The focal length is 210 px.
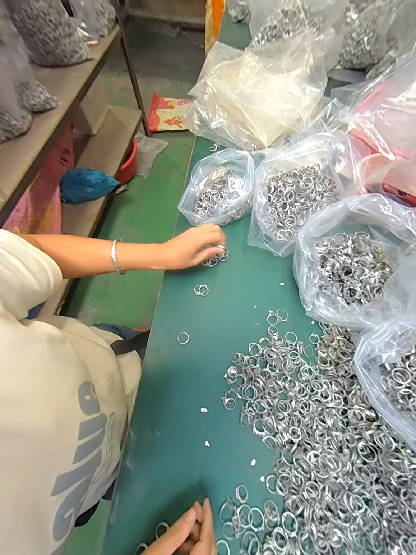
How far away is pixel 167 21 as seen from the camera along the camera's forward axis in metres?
1.834

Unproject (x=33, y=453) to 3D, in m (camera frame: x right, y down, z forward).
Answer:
(-0.138, 0.139, 0.163)

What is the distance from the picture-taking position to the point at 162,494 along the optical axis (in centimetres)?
29.6

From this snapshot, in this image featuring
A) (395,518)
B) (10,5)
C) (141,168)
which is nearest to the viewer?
(395,518)

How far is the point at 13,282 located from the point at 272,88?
0.791m

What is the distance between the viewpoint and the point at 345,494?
0.290 m

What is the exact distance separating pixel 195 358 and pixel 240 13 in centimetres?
115.4

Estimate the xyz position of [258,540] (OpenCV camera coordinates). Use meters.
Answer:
(0.068, 0.356, 0.280)

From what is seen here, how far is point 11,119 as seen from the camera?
670mm

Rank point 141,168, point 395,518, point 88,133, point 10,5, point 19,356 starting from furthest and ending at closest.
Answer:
point 141,168
point 88,133
point 10,5
point 395,518
point 19,356

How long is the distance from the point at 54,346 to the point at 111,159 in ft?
4.319

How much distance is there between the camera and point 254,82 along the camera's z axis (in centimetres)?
61.2

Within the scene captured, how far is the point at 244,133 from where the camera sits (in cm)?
53.9

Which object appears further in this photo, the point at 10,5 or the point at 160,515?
the point at 10,5

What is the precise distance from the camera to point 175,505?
29.4cm

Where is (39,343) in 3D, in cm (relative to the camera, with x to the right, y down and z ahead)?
(-15.5, 6.0, 18.9)

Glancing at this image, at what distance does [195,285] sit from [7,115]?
2.810 ft

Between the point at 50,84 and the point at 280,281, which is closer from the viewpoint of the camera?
the point at 280,281

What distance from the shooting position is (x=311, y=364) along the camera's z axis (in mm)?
365

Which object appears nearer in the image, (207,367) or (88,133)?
(207,367)

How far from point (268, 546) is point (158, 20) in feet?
10.091

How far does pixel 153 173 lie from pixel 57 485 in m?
1.559

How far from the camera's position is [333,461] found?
0.947 feet
